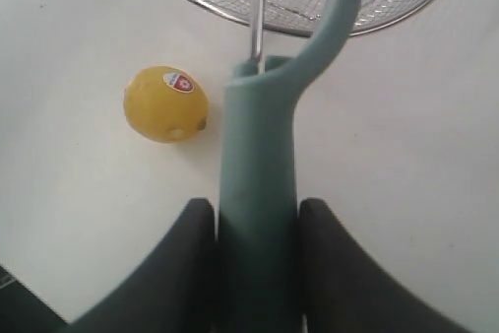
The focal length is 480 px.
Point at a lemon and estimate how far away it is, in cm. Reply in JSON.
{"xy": [165, 102], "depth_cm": 33.6}
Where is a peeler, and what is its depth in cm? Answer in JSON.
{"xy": [261, 192], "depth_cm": 10.9}
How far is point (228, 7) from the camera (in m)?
0.40
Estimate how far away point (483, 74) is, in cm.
36.2
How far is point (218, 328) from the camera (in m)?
0.07
